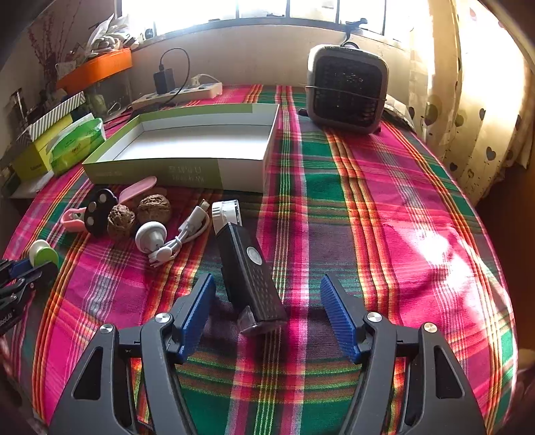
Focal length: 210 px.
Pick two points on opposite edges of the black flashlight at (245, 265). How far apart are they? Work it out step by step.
Actual size ≈ 2.6 cm
Edge pixels: (222, 274), (263, 259)
Size in the image = √((263 − 222)² + (274 − 259)²) = 44 px
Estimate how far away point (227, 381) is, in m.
0.088
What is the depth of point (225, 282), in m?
0.116
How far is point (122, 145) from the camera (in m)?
0.248
